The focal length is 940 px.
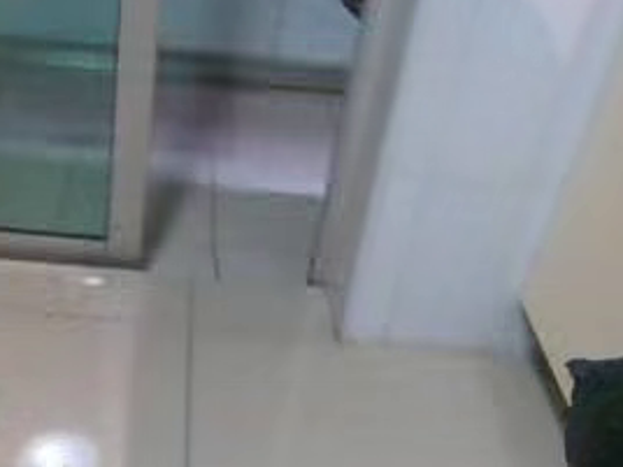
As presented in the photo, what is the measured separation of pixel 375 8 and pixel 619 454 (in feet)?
3.571

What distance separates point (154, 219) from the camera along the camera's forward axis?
1.447 metres

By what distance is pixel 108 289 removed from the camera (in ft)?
4.182

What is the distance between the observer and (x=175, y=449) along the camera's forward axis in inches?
40.65

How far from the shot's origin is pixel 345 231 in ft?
4.043

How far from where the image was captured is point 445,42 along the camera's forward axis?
1.051 meters

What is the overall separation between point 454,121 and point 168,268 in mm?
473

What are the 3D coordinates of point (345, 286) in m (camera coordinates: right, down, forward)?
(0.039, 0.071, 1.225)

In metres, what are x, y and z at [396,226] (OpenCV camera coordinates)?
(0.098, -0.006, 1.161)

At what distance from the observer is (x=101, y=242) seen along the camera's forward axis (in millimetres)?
1301

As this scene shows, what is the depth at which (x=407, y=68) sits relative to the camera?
1.063 m

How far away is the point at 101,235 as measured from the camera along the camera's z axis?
1.315 m

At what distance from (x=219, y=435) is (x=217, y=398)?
0.209ft

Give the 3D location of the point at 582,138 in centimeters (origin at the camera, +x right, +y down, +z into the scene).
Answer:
(30.1, -10.5, 111.2)

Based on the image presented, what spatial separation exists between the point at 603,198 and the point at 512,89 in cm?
15.4

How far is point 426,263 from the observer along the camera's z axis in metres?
1.188
